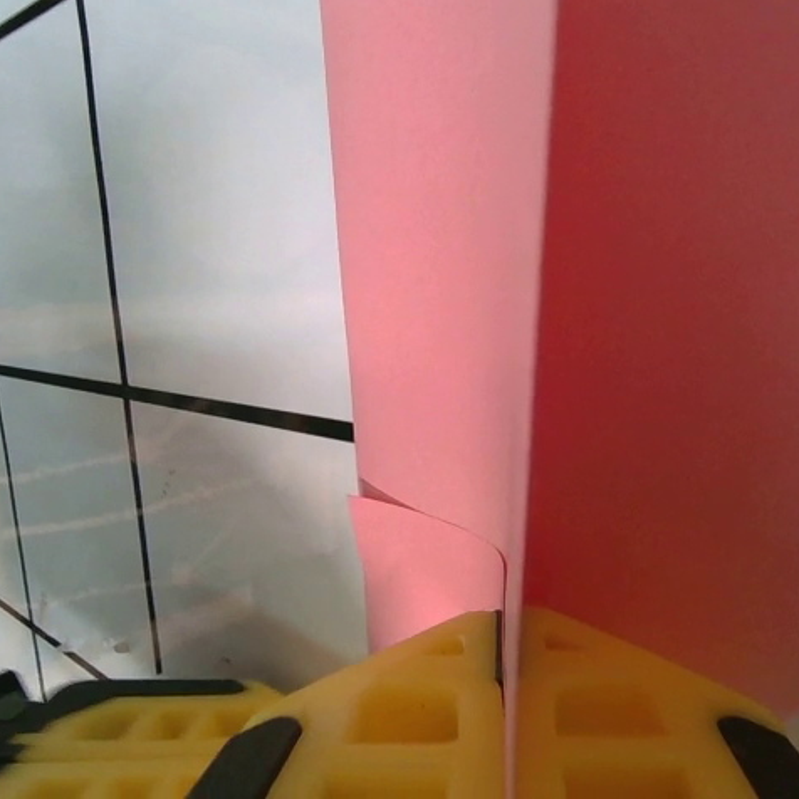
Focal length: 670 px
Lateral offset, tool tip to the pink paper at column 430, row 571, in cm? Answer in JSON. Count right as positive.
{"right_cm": -1.3}
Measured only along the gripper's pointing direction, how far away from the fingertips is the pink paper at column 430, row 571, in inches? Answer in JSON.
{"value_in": 0.8}
